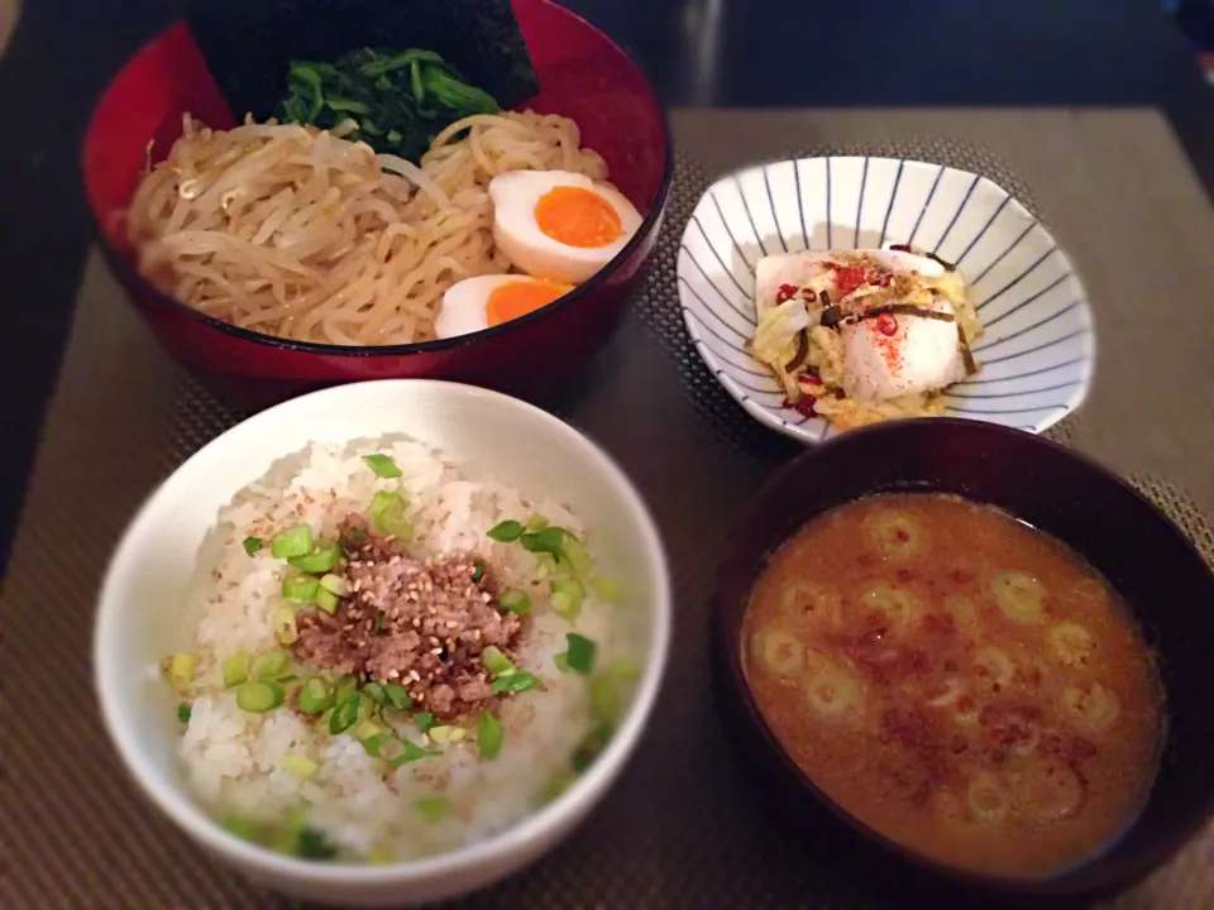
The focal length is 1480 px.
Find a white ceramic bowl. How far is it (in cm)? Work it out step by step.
Pixel: (875, 218)
Endpoints: (686, 233), (1091, 320)
Apparent size = sqrt((1091 - 686)**2 + (320 - 233)**2) = 414 px
True size ~ 13.4 cm
Distance from the camera = focal length * true size / apparent size = 1480 * 13.4 / 414 = 47.9 cm
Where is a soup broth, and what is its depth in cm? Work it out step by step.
Pixel: (955, 680)
Endpoints: (769, 563), (1141, 801)
Apparent size = sqrt((1141 - 769)**2 + (801 - 563)**2) = 442 px
True size ~ 11.4 cm
Distance from the camera = focal length * true size / apparent size = 1480 * 11.4 / 442 = 38.2 cm
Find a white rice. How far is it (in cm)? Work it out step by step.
Pixel: (343, 765)
Endpoints: (305, 454), (438, 848)
Apparent size = sqrt((438 - 305)**2 + (848 - 454)**2) = 416 px
True size ~ 10.3 cm
Distance from the camera = focal length * true size / apparent size = 1480 * 10.3 / 416 = 36.6 cm
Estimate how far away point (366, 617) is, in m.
0.377
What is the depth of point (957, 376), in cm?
46.1
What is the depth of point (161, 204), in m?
0.434
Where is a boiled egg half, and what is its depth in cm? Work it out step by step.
Pixel: (559, 223)
Endpoints: (493, 211), (635, 233)
Apparent size = sqrt((635 - 493)**2 + (233 - 211)**2) = 144 px
True size ~ 4.4 cm
Distance from the camera = focal length * true size / apparent size = 1480 * 4.4 / 144 = 45.2 cm
